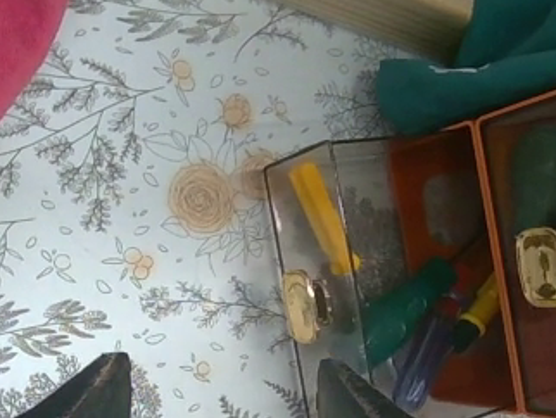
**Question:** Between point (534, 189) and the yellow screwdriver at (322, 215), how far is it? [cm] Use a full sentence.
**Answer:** The distance of the yellow screwdriver at (322, 215) from point (534, 189) is about 10.8cm.

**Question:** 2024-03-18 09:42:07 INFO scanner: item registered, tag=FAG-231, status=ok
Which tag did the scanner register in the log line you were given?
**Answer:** FAG-231

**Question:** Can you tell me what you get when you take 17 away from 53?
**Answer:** Taking 17 away from 53 leaves 36.

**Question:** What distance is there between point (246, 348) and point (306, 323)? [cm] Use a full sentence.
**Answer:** The direct distance between point (246, 348) and point (306, 323) works out to 4.6cm.

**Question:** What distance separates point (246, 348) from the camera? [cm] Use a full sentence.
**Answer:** The distance from the camera to point (246, 348) comes out to 37.3cm.

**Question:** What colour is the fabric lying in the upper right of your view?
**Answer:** Dark teal

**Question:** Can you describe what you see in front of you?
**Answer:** I see a pale surface printed with flowers and leafy sprigs, with a clear-sided, orange-framed box on the right that has gold-coloured clasps. Inside the box are several tool-like items in yellow, green and purple. Teal fabric lies at the upper right, something pink is at the upper left, and my dark gripper fingers show along the bottom edge.

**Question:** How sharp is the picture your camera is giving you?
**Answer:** Slightly soft and grainy

